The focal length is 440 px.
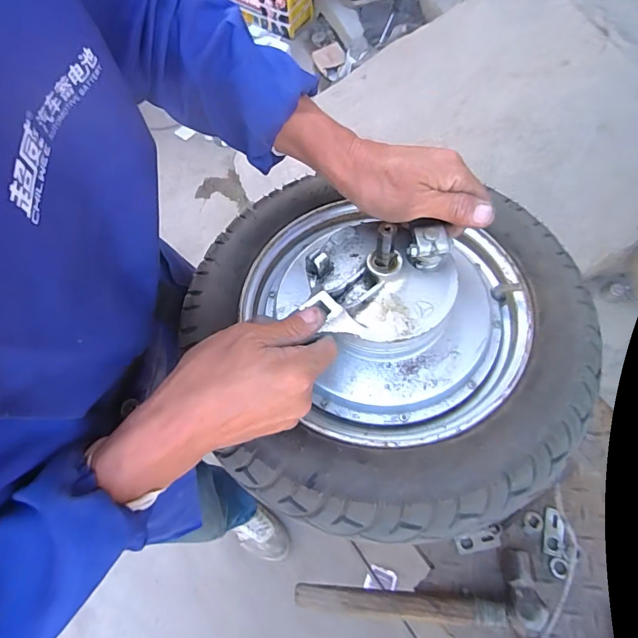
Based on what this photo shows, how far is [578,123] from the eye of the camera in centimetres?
149.6

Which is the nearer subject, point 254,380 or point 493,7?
point 254,380

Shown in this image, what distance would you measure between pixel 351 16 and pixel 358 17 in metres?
0.06

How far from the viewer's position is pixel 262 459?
34.3 cm

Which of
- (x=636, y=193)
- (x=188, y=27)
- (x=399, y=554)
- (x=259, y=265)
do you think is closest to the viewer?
(x=188, y=27)

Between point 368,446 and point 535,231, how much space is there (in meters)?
0.28

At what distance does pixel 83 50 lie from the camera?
229mm

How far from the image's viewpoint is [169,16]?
0.33 metres

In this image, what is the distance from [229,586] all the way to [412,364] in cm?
128.3

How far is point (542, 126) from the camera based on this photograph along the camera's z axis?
1530mm

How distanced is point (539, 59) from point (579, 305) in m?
1.59

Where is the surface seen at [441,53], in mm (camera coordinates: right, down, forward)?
(480, -1039, 1723)

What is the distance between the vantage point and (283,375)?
0.939ft

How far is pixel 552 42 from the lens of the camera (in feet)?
5.15

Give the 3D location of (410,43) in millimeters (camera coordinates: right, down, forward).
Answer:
(388, -1163, 1856)

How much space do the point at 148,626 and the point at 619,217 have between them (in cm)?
193.0

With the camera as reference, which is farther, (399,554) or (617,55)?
(617,55)

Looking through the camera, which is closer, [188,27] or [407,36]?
[188,27]

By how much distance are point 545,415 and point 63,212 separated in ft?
1.20

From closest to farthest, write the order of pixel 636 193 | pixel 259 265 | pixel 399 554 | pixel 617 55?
pixel 259 265 → pixel 399 554 → pixel 636 193 → pixel 617 55

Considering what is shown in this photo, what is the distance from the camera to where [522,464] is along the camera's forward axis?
0.33 meters

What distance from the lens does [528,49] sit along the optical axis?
1.58 m

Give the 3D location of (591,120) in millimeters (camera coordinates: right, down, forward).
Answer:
(919, -670, 1481)
